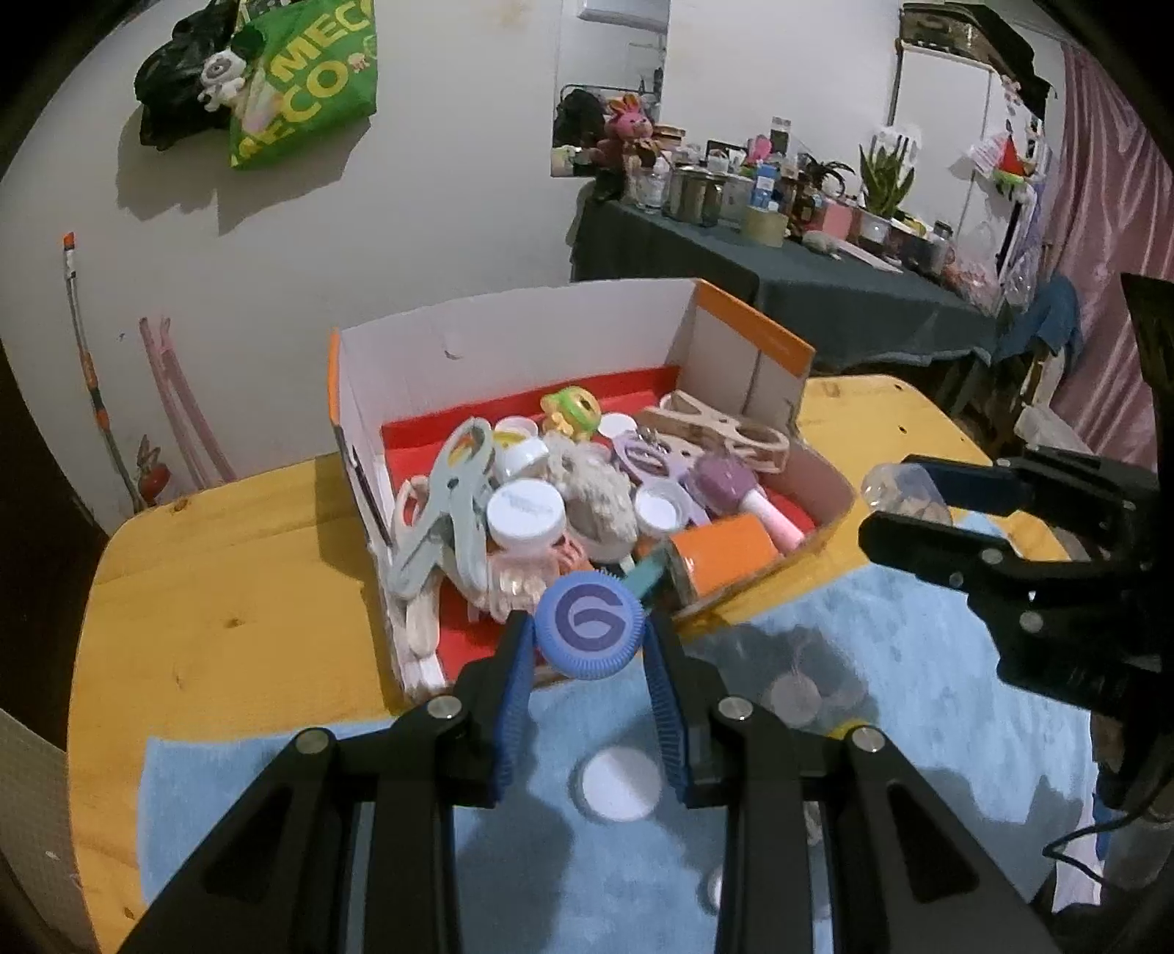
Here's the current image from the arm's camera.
To bring the cardboard box seen at (422, 369) to the towel seen at (894, 650), should the robot move it toward the left or the right side of the image? right
With fingers that open to 0.05 m, is the small white cap seen at (527, 514) narrow enough for the gripper to close around it? Write 1 for yes and 0 for no. 1
Compared with the towel seen at (894, 650), which side is the small white cap seen at (527, 514) on in the image, left or right? left
Tell me whether the towel seen at (894, 650) needs to go down or up in the image to reach the cardboard box seen at (422, 369). up
Should the cardboard box seen at (422, 369) go down or up in the frame in order to reach the small white cap seen at (527, 514)? down
